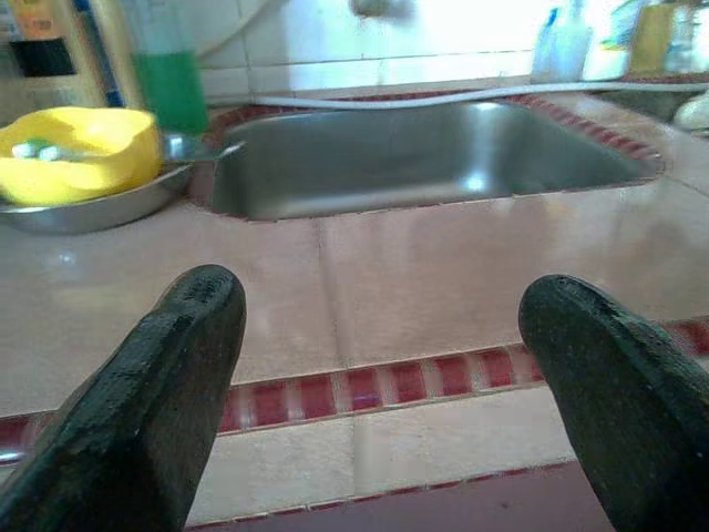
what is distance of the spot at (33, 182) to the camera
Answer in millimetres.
Roughly 265 millimetres.

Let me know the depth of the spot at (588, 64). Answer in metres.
Roughly 0.624 metres.

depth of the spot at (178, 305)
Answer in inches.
Roughly 3.1 inches.

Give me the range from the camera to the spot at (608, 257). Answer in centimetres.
Roughly 25.5 centimetres.

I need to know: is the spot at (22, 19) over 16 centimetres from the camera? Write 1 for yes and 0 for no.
1

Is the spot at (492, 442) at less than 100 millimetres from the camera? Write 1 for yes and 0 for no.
0

